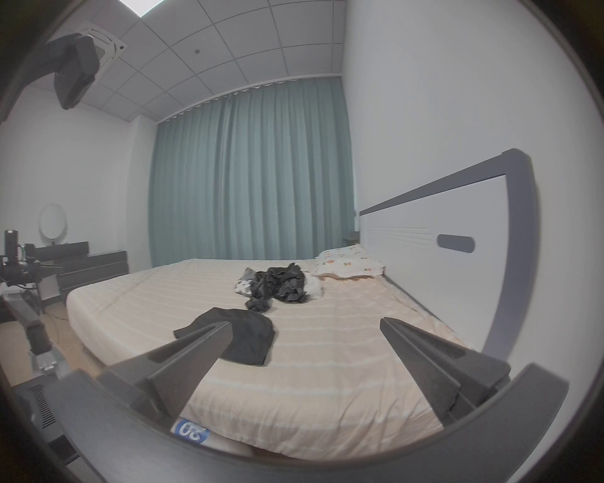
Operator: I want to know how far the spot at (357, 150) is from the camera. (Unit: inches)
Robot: It's about 50.2in away.
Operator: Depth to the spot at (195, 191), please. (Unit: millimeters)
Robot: 1902mm, roughly.
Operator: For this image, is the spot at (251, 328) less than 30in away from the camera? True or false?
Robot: True
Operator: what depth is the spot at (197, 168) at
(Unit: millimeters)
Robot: The spot at (197, 168) sits about 1875mm away.
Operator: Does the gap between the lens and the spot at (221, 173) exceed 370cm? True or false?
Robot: False
